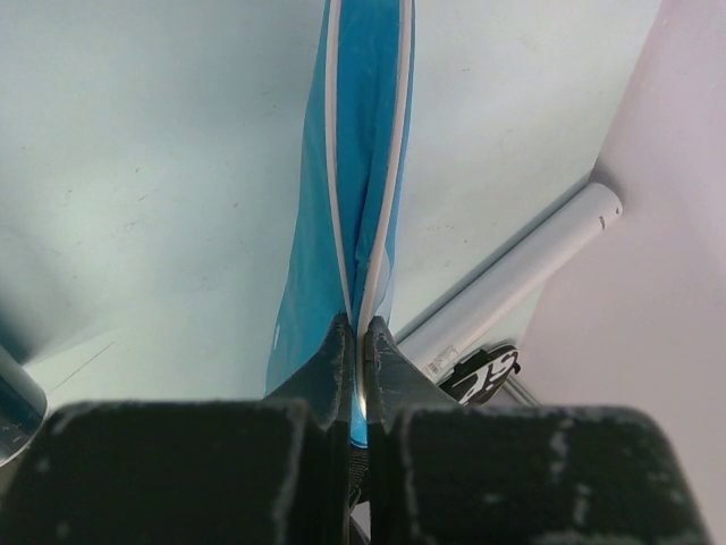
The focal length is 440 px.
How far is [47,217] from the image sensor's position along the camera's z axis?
0.256 meters

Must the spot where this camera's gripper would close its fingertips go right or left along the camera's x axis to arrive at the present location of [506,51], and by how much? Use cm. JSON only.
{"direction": "right", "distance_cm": 12.6}

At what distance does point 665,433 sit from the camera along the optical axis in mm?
771

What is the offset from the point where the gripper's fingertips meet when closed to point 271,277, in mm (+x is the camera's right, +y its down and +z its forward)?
(-83, -16, 246)

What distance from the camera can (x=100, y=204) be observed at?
0.269 metres

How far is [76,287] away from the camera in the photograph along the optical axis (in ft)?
0.964

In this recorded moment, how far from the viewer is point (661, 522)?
1.17 inches

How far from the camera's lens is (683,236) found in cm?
58.8

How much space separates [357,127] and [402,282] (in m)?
0.398

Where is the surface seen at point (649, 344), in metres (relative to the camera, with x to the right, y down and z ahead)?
(0.460, 0.112, 0.715)

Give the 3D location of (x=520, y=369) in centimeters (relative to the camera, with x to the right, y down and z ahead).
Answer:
(34.4, 21.0, 99.2)

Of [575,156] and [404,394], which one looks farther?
[575,156]

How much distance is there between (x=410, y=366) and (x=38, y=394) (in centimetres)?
29.0

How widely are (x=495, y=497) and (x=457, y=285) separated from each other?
0.601 metres

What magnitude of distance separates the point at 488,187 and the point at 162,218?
0.357 m

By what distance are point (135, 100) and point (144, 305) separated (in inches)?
6.12

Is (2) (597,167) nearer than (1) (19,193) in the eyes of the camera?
No

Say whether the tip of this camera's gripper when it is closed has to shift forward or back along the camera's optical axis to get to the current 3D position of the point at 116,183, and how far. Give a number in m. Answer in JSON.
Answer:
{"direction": "forward", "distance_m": 0.117}

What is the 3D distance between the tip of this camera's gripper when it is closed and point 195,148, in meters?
0.197

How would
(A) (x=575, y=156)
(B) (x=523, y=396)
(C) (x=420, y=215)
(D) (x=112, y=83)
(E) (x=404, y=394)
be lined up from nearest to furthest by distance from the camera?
(E) (x=404, y=394), (D) (x=112, y=83), (C) (x=420, y=215), (A) (x=575, y=156), (B) (x=523, y=396)

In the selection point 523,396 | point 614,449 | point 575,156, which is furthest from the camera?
point 523,396

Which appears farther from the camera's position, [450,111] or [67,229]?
[450,111]

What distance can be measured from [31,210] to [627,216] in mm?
696

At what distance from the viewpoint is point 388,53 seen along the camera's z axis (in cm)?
13.7

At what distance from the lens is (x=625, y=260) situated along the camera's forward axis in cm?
68.0

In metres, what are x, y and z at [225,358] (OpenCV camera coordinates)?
(-0.137, 0.079, 0.427)

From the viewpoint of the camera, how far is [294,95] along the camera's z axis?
29.8cm
